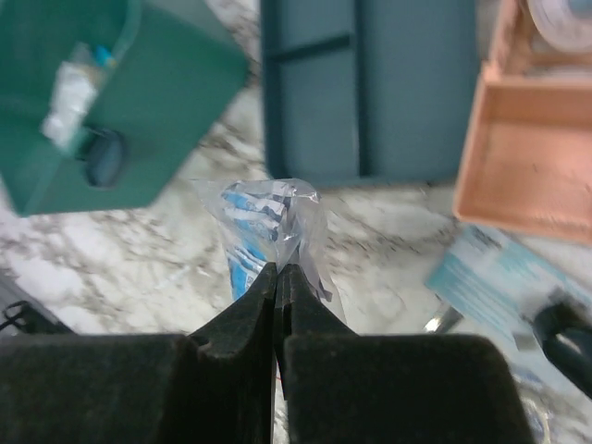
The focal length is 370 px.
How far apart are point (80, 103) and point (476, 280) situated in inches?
14.17

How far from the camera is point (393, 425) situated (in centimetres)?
2.9

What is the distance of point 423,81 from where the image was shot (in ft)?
0.827

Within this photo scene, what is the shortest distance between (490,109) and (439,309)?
136mm

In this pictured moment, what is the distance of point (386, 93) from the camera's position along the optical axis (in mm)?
265

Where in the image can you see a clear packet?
[269, 223]

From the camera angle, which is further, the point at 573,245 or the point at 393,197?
the point at 393,197

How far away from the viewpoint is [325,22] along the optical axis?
28.3 cm

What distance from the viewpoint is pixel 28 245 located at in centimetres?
54.9

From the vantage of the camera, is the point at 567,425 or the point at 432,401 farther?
the point at 567,425

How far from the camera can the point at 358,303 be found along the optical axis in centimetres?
29.0

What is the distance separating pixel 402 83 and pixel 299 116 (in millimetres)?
85

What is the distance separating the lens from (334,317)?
0.088 m

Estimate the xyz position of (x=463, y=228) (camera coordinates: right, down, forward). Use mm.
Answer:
(113, 4, 247)

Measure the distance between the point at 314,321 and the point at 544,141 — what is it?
209 millimetres

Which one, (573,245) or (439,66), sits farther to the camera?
(439,66)

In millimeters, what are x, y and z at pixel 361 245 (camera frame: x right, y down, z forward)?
(50, 17, 285)

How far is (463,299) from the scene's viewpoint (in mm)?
240
